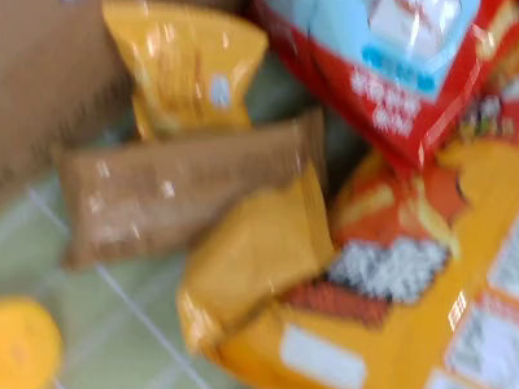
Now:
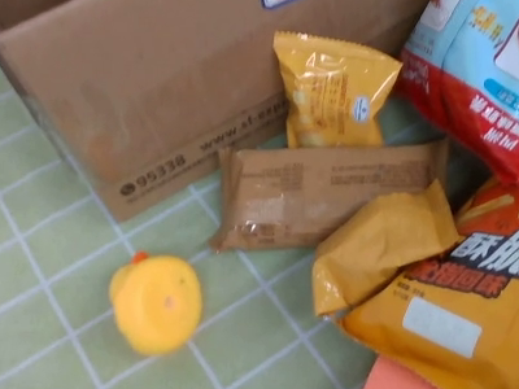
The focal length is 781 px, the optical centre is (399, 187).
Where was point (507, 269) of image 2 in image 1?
[391, 293]
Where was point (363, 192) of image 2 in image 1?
[231, 187]
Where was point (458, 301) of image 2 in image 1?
[340, 333]
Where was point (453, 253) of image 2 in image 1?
[331, 275]
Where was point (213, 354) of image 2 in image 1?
out of view
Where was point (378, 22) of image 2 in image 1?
out of view
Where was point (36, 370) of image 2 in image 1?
out of view
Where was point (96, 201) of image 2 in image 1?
out of view
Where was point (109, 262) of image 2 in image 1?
out of view
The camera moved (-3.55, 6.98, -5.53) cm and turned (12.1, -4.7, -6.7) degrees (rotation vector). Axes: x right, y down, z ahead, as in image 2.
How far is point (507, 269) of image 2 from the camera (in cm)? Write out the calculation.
In image 1: (391, 293)
Lens distortion: small
Without the rotation = (391, 293) rotated by (-12.1, 4.7, 6.7) degrees = (433, 471)
Shift in y = 471 − 269 = 202 px
Pixels from centre = 471 − 187 = 284 px
Depth = (focal length × move down − pixels from centre × move ahead) ÷ shift = (781 × 6.98 − 284 × (-5.53)) ÷ 202 = (5451.38 − (-1570.52)) ÷ 202 = 7021.9 ÷ 202 = 34.8 cm
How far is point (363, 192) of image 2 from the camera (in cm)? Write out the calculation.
In image 1: (231, 187)
Lens distortion: small
Without the rotation = (231, 187) rotated by (-12.1, 4.7, 6.7) degrees = (286, 337)
Shift in y = 337 − 192 = 145 px
Pixels from centre = 337 − 187 = 150 px
Depth = (focal length × move down − pixels from centre × move ahead) ÷ shift = (781 × 6.98 − 150 × (-5.53)) ÷ 145 = (5451.38 − (-829.5)) ÷ 145 = 6280.88 ÷ 145 = 43.3 cm
